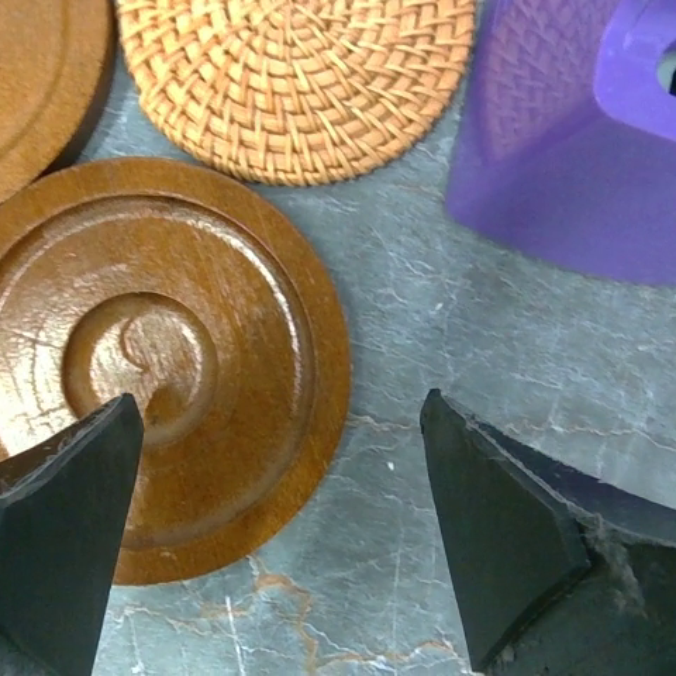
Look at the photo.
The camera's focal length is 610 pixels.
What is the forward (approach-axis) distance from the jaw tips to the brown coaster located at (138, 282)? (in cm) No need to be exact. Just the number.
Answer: 3
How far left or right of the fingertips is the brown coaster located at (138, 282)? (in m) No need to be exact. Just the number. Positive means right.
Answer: -0.04
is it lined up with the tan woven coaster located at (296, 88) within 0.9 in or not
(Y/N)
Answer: N
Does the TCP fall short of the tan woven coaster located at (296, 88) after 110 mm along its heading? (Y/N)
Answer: N
